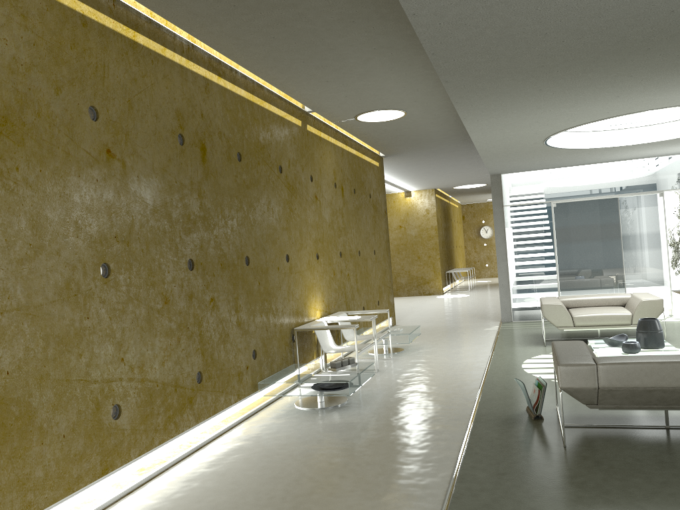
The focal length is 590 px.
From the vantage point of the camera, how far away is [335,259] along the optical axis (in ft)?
27.1

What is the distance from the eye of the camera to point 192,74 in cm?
494

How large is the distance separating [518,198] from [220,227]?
6.98m

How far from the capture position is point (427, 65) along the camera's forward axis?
237 inches

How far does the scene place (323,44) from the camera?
17.1 feet

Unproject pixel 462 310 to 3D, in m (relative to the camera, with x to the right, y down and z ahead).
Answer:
(2.76, 1.25, 13.28)

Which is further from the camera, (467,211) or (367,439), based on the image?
(467,211)

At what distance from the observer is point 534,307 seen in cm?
1060

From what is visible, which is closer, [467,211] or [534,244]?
[534,244]

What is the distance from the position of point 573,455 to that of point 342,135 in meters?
6.26

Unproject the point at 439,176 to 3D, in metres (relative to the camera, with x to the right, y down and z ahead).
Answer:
(2.60, -2.04, 15.41)

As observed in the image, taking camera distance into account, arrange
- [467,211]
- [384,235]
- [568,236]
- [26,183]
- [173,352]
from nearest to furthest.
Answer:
[26,183]
[173,352]
[568,236]
[384,235]
[467,211]

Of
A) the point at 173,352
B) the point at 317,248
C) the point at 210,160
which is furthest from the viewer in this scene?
the point at 317,248

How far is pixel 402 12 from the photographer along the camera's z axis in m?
4.63

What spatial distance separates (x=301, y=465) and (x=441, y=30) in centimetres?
298

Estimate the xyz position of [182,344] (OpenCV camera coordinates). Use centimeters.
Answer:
(-120, 68, 449)

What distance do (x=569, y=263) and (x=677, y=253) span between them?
11.0 feet

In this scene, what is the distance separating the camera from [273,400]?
6025 mm

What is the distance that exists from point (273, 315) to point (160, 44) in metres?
2.86

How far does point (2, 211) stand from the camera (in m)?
3.03

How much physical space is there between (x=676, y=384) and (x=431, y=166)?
32.6 ft

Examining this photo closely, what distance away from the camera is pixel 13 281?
306 cm

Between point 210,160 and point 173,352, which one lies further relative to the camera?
point 210,160
